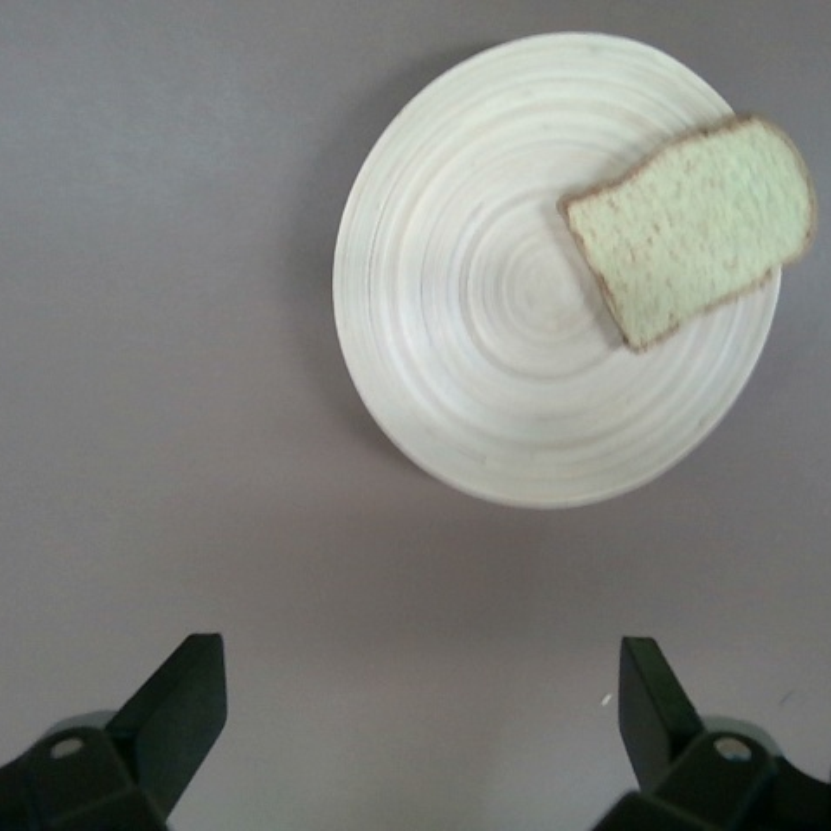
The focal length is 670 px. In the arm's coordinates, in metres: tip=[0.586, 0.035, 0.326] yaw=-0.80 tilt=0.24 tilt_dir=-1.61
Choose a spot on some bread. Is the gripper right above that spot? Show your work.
Bread: pixel (688, 232)
Where the gripper would land: (373, 405)
Gap right in the picture ≈ 0.209 m
Gap up in the picture ≈ 0.106 m
Picture right, in the arm's axes = (cos(yaw), sin(yaw)) = (cos(-0.80), sin(-0.80)) = (0.697, -0.717)
Picture up, in the arm's axes = (-sin(yaw), cos(yaw)) = (0.717, 0.697)
Move = gap right × picture right + gap up × picture up = 0.209 × (0.697, -0.717) + 0.106 × (0.717, 0.697) = (0.222, -0.076) m
Goal = tip + move = (0.586, 0.035) + (0.222, -0.076) = (0.808, -0.041) m
Distance to move = √(0.222² + (-0.076)²) = 0.235 m
Lined up (within 0.02 m)? 0.235 ≥ 0.02, so no
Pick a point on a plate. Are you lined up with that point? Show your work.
Plate: pixel (490, 364)
Where the gripper would land: (373, 405)
Gap right in the picture ≈ 0.084 m
Gap up in the picture ≈ 0.019 m
Picture right, in the arm's axes = (cos(yaw), sin(yaw)) = (cos(-0.80), sin(-0.80)) = (0.697, -0.717)
Picture up, in the arm's axes = (-sin(yaw), cos(yaw)) = (0.717, 0.697)
Move = gap right × picture right + gap up × picture up = 0.084 × (0.697, -0.717) + 0.019 × (0.717, 0.697) = (0.072, -0.047) m
Goal = tip + move = (0.586, 0.035) + (0.072, -0.047) = (0.658, -0.012) m
Distance to move = √(0.072² + (-0.047)²) = 0.086 m
Lined up (within 0.02 m)? 0.086 ≥ 0.02, so no
